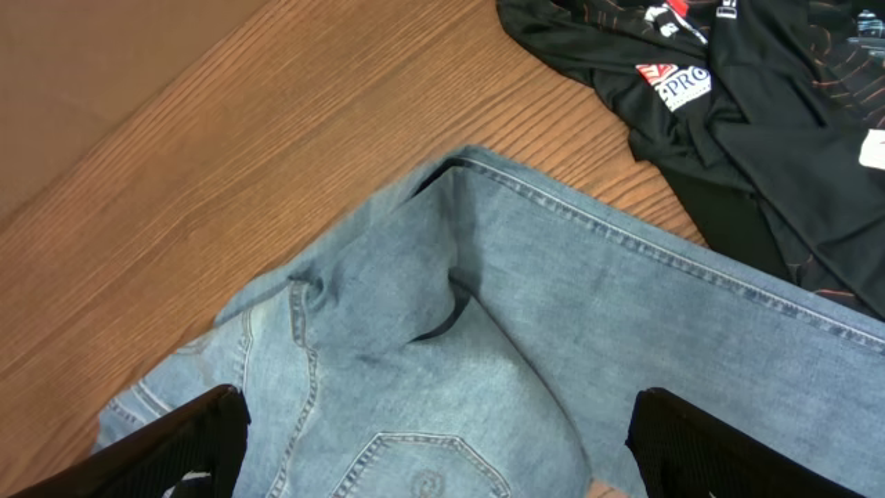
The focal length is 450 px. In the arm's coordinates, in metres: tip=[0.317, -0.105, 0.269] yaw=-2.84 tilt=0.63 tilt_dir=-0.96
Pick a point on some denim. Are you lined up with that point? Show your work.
Denim: pixel (440, 354)
Going straight down, the gripper lands at: (514, 346)
Offset right in the picture ≈ -0.062 m
Offset up in the picture ≈ -0.008 m
Picture right, in the arm's axes = (cos(yaw), sin(yaw)) = (cos(-2.84), sin(-2.84)) = (-0.955, -0.297)
Picture up, in the arm's axes = (-sin(yaw), cos(yaw)) = (0.297, -0.955)
Move = offset right × picture right + offset up × picture up = -0.062 × (-0.955, -0.297) + (-0.008) × (0.297, -0.955) = (0.057, 0.026) m
Target = tip + move = (0.317, -0.105) + (0.057, 0.026) = (0.374, -0.079) m
Length of the move = √(0.057² + 0.026²) = 0.063 m
Lined up (within 0.02 m)? 0.063 ≥ 0.02, so no
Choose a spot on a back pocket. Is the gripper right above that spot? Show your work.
Back pocket: pixel (410, 465)
Going straight down, the gripper lands at: (514, 346)
Offset right in the picture ≈ -0.088 m
Offset up in the picture ≈ -0.097 m
Picture right, in the arm's axes = (cos(yaw), sin(yaw)) = (cos(-2.84), sin(-2.84)) = (-0.955, -0.297)
Picture up, in the arm's axes = (-sin(yaw), cos(yaw)) = (0.297, -0.955)
Move = offset right × picture right + offset up × picture up = -0.088 × (-0.955, -0.297) + (-0.097) × (0.297, -0.955) = (0.055, 0.119) m
Target = tip + move = (0.317, -0.105) + (0.055, 0.119) = (0.372, 0.014) m
Length of the move = √(0.055² + 0.119²) = 0.131 m
Lined up (within 0.02 m)? 0.131 ≥ 0.02, so no
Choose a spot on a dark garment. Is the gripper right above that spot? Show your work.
Dark garment: pixel (741, 82)
Going straight down, the gripper lands at: (514, 346)
Offset right in the picture ≈ 0.172 m
Offset up in the picture ≈ 0.192 m
Picture right, in the arm's axes = (cos(yaw), sin(yaw)) = (cos(-2.84), sin(-2.84)) = (-0.955, -0.297)
Picture up, in the arm's axes = (-sin(yaw), cos(yaw)) = (0.297, -0.955)
Move = offset right × picture right + offset up × picture up = 0.172 × (-0.955, -0.297) + 0.192 × (0.297, -0.955) = (-0.107, -0.234) m
Target = tip + move = (0.317, -0.105) + (-0.107, -0.234) = (0.210, -0.339) m
Length of the move = √((-0.107)² + (-0.234)²) = 0.257 m
Lined up (within 0.02 m)? 0.257 ≥ 0.02, so no
